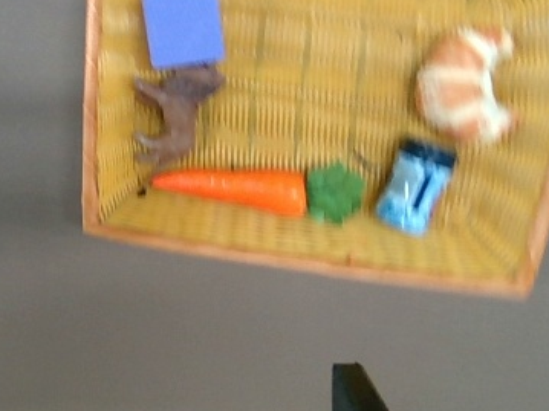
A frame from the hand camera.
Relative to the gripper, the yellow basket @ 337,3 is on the right.
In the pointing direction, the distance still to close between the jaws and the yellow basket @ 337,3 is 14.8 inches.
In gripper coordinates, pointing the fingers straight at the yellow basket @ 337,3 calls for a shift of 5.3 inches to the right and 6.1 inches up.
